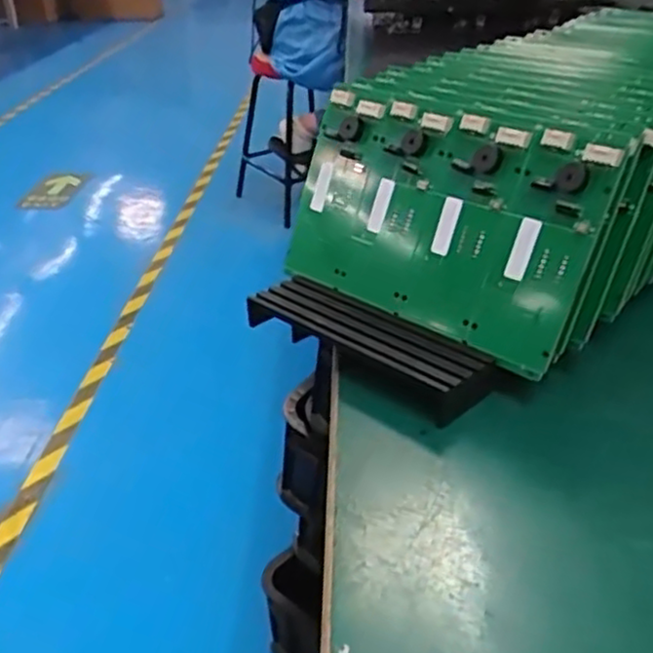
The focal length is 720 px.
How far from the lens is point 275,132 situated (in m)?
2.46

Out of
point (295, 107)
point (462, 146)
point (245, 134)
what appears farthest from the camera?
point (245, 134)

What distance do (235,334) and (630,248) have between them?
6.891 feet

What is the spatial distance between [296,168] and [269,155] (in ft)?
0.43

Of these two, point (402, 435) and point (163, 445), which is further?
point (163, 445)

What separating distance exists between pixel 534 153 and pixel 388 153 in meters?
0.09

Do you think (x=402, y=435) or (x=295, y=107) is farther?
(x=295, y=107)

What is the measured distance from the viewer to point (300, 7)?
87.08 inches

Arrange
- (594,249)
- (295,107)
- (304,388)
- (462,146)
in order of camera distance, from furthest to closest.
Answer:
(295,107), (304,388), (462,146), (594,249)

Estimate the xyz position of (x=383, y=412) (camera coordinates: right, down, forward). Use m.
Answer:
(0.029, 0.044, 0.368)

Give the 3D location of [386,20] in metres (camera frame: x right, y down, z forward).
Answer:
(0.104, -0.538, 1.311)

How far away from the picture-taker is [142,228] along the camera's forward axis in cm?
276.3

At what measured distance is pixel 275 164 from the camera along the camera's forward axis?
2.52 m

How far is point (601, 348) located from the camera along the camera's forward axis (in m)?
0.41

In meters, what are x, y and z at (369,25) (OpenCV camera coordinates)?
(0.080, -0.565, 1.396)

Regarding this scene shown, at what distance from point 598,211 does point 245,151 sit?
2.37 meters

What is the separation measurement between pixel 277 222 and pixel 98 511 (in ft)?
3.89

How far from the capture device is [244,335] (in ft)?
7.91

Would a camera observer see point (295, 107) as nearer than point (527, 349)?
No

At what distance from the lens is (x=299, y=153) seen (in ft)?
7.99

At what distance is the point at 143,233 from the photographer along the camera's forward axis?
9.038 feet

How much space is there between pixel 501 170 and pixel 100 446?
2.37m

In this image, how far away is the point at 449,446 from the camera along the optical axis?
0.35 m
